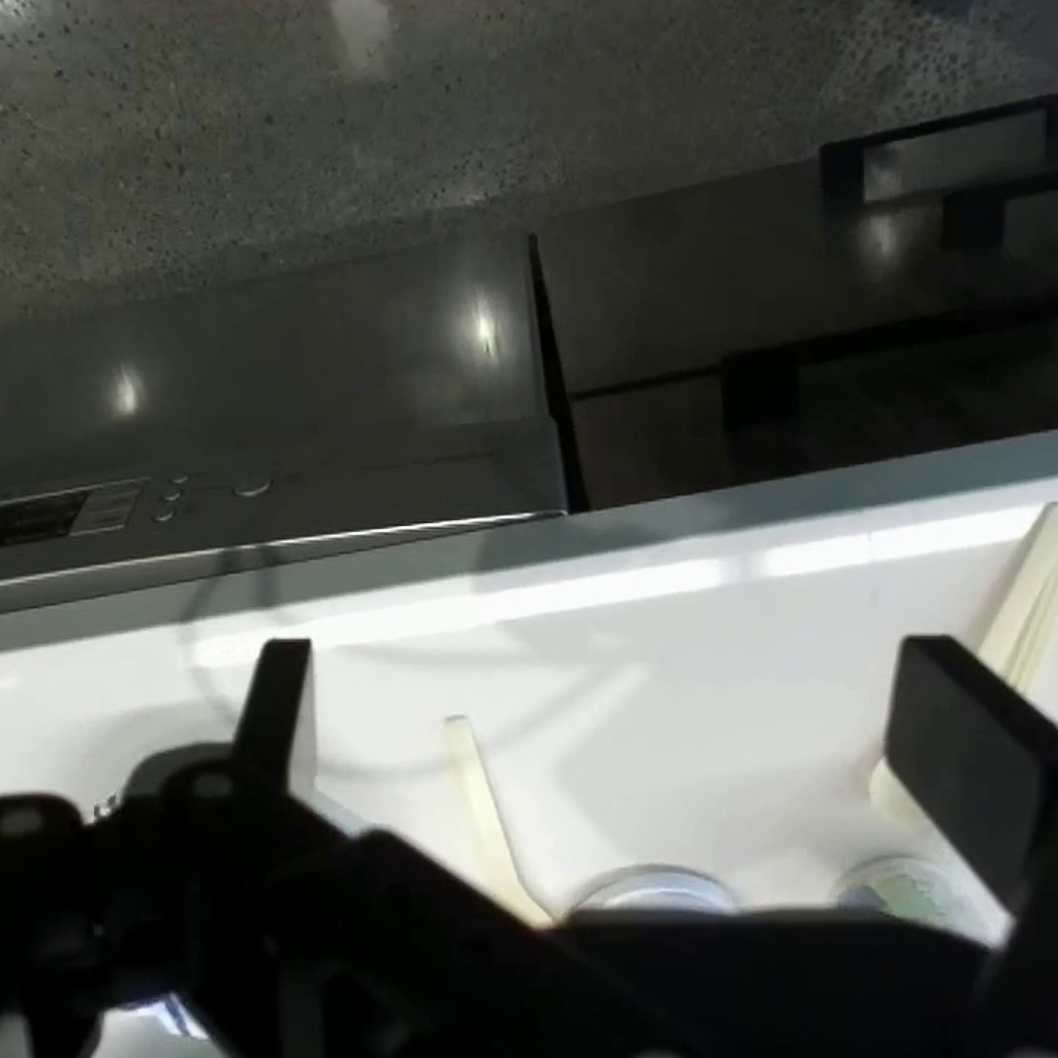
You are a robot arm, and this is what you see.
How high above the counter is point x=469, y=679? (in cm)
0.0 centimeters.

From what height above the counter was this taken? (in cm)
37.1 centimeters.

